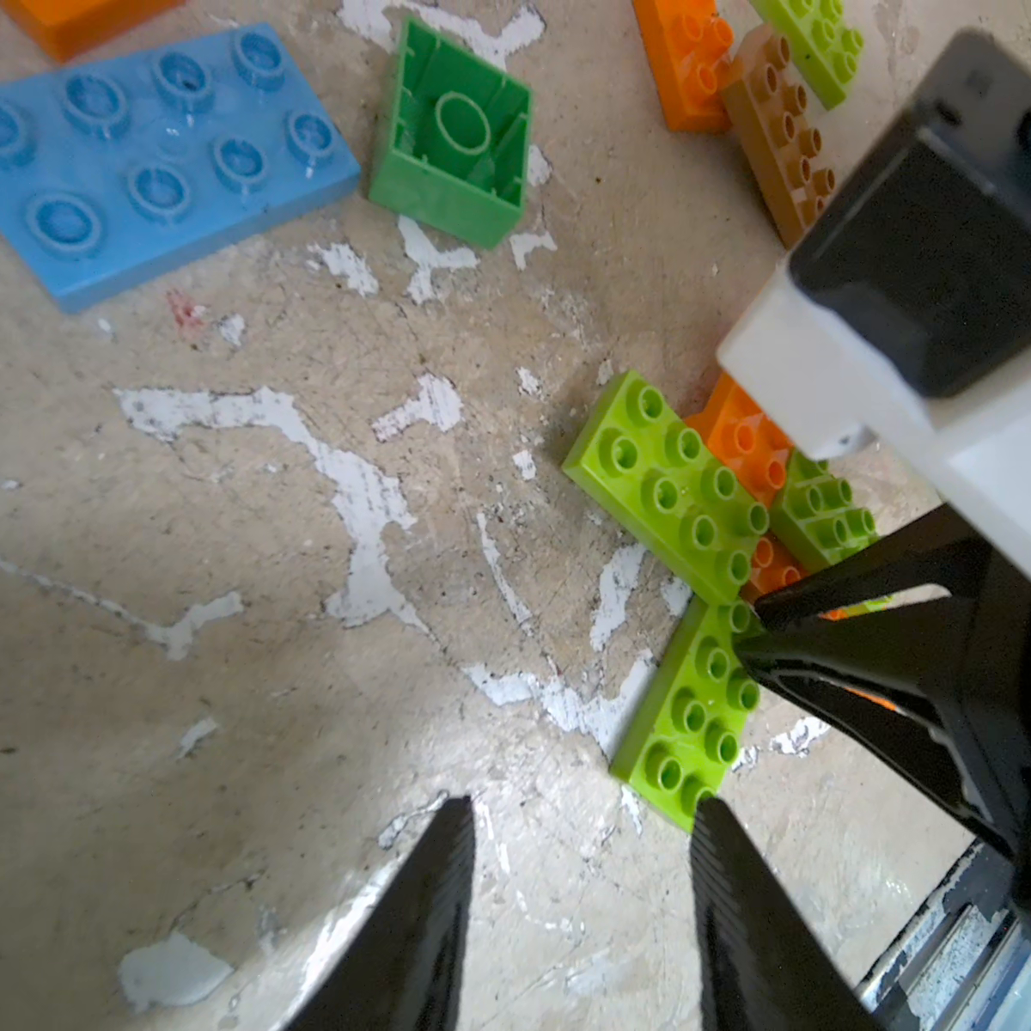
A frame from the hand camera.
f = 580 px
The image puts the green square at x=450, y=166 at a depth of 13.4 cm.
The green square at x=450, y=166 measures 3.5 cm across.
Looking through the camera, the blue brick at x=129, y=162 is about 10.5 cm away.
